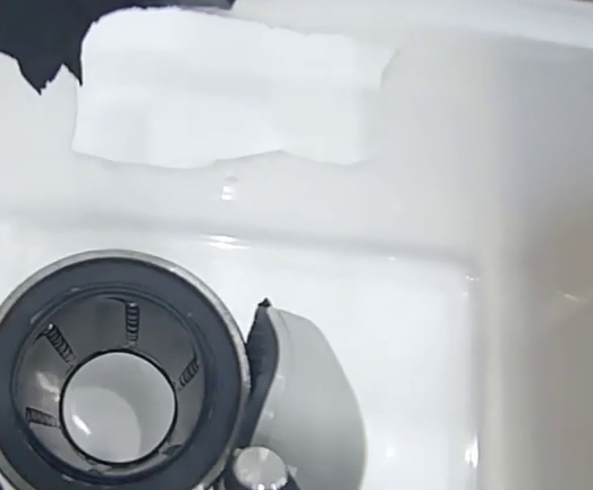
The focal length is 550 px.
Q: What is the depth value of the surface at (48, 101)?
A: 0.130 meters
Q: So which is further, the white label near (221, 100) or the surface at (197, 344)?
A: the white label near (221, 100)
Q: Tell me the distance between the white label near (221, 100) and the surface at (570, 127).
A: 0.084 meters
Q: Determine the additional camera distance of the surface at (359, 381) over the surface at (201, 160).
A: 0.030 meters
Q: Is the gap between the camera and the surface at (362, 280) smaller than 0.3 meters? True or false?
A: true
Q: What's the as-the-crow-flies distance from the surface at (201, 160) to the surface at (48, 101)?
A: 0.046 meters
